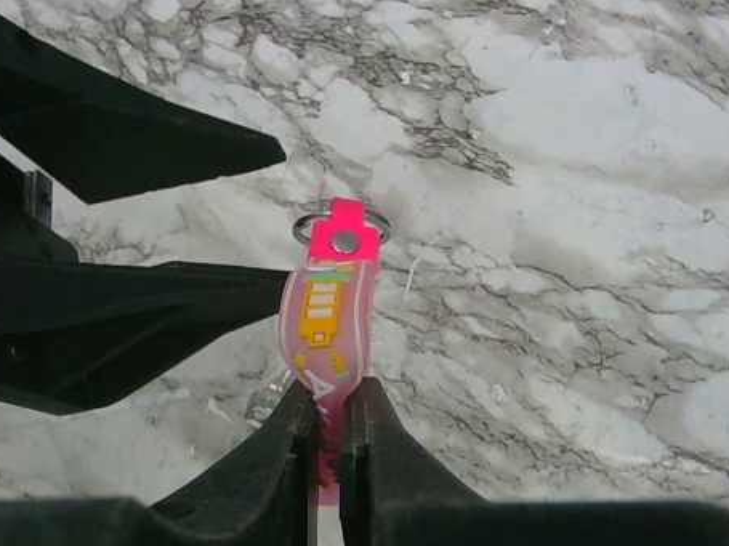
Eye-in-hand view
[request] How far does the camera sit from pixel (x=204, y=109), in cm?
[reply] Around 39.9 centimeters.
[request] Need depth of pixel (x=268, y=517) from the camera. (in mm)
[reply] It's about 67 millimeters away.
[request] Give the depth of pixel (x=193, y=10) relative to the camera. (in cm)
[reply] Depth: 41.7 centimeters.
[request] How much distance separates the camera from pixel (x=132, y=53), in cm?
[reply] The camera is 41.8 centimeters from pixel (x=132, y=53).
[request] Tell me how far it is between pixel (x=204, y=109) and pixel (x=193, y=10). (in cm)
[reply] About 7.2 centimeters, straight-line.
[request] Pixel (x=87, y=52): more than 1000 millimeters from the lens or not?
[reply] no
